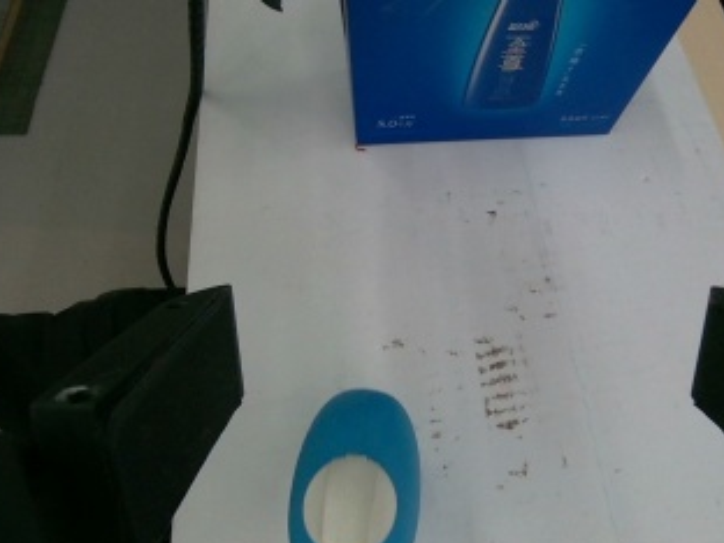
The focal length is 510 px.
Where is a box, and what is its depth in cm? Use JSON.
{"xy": [476, 68], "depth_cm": 39.1}
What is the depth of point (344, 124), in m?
0.47
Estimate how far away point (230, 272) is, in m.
0.41
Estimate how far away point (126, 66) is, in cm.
133.1
